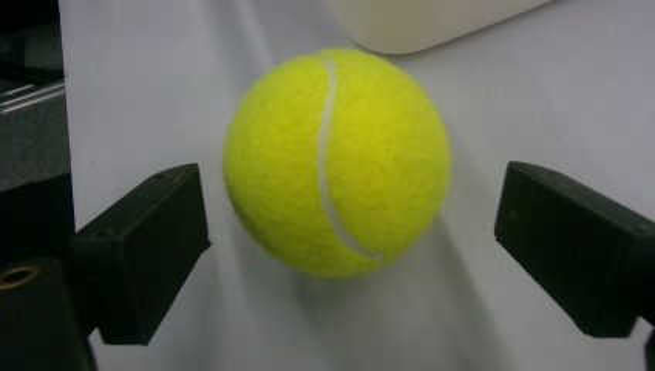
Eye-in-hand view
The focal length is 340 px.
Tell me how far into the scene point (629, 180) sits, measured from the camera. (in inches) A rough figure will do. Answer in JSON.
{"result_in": 5}
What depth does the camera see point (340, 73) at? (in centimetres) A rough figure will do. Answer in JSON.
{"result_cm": 8}
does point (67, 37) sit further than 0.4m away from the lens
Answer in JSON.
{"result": false}
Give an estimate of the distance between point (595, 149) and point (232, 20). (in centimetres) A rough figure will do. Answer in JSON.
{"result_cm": 18}
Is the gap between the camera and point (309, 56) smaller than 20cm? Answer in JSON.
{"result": true}
